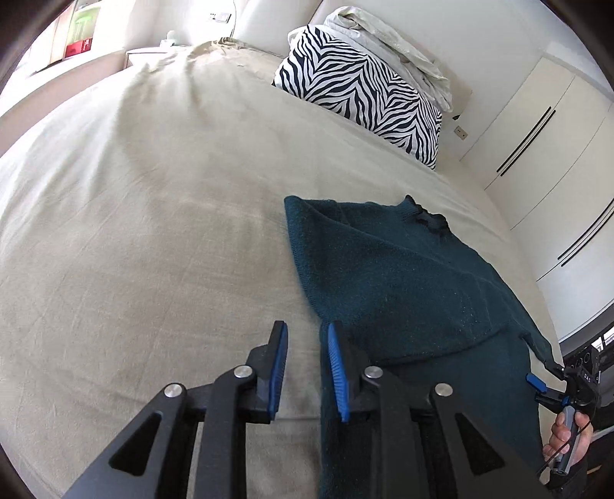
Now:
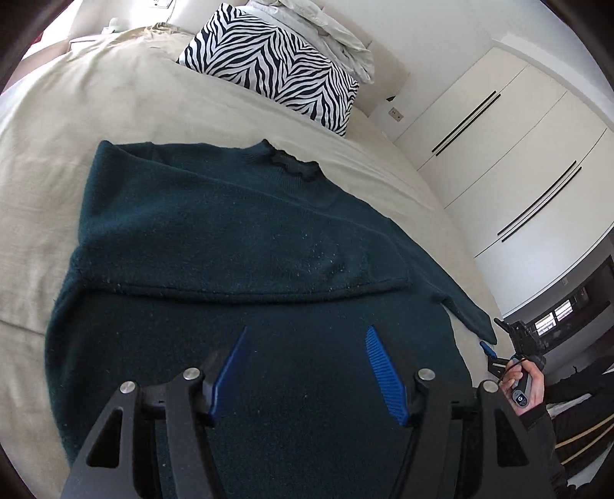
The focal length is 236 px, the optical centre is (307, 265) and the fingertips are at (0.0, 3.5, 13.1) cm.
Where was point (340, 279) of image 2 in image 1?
[477, 329]
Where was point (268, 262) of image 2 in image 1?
[446, 323]
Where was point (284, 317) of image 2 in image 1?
[456, 364]
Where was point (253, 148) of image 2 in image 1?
[402, 206]
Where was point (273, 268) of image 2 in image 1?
[449, 327]
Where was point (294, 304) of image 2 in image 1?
[455, 353]
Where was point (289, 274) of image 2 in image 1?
[456, 330]
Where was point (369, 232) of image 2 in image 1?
[484, 283]
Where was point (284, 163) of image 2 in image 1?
[424, 220]
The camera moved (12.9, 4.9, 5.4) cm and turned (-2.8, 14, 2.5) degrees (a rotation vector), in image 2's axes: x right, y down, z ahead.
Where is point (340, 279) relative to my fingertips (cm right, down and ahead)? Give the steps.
Same point in image 1: (477, 329)
Lens distortion: too large to triangulate
Depth by eye ≈ 24.7 cm
Right of the camera = (x - centre x) * depth / focal length = (340 - 307) * 24.7 / 236 = 3.5 cm
Down from the camera = (y - centre y) * depth / focal length = (279 - 265) * 24.7 / 236 = 1.5 cm
From the fingertips = (right, down, depth) - fingertips = (3.5, 1.5, 24.7) - (0.0, 3.5, 13.1) = (3.5, -2.0, 11.6) cm
Between the fingers? no
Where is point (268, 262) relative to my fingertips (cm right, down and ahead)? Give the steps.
Same point in image 1: (446, 323)
Lens distortion: too large to triangulate
Depth by eye ≈ 20.3 cm
Right of the camera = (x - centre x) * depth / focal length = (268 - 307) * 20.3 / 236 = -3.4 cm
Down from the camera = (y - centre y) * depth / focal length = (262 - 265) * 20.3 / 236 = -0.3 cm
From the fingertips = (right, down, depth) - fingertips = (-3.4, -0.3, 20.3) - (0.0, 3.5, 13.1) = (-3.4, -3.8, 7.2) cm
Between the fingers? no
